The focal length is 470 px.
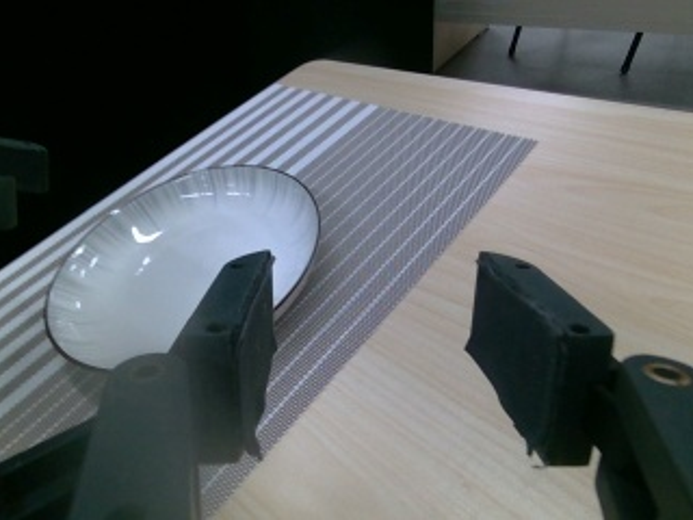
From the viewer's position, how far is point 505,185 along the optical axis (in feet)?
1.066

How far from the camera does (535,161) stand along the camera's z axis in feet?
1.099

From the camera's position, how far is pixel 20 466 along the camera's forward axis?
0.194 ft

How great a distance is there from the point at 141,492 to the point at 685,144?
37.8 centimetres

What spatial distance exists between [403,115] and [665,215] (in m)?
0.219

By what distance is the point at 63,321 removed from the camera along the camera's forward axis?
279 mm

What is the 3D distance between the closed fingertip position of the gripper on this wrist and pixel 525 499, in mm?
136

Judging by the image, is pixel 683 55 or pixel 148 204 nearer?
pixel 148 204

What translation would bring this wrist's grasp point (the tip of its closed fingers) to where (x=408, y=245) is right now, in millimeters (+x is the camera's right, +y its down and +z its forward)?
(34, -15, 190)

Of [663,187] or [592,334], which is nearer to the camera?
[592,334]

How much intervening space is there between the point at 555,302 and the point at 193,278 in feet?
0.909

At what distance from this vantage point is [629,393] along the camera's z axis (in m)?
0.066

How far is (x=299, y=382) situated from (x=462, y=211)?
0.155m

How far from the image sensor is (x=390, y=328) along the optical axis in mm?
262

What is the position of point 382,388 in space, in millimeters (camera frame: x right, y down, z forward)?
(18, 65, 237)

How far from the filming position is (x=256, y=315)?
8.3 cm

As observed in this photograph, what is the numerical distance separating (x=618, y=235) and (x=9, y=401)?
14.81 inches

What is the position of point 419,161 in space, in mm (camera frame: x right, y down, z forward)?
(56, -76, 364)

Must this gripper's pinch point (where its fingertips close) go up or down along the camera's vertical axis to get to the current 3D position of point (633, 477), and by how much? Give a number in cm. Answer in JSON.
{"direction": "down", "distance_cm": 2.4}

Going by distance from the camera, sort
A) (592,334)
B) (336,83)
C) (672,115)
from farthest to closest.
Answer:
(336,83) > (672,115) > (592,334)

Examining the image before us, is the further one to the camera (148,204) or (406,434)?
(148,204)

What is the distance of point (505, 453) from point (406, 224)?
6.26 inches

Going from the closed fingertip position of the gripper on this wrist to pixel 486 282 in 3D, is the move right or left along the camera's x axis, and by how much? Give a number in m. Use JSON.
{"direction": "right", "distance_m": 0.022}

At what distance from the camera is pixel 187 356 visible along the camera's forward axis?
71mm

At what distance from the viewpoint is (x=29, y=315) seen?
1.090 feet

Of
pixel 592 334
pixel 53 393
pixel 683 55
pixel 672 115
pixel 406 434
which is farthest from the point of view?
pixel 683 55

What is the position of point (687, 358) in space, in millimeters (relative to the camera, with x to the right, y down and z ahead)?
(155, 45, 217)
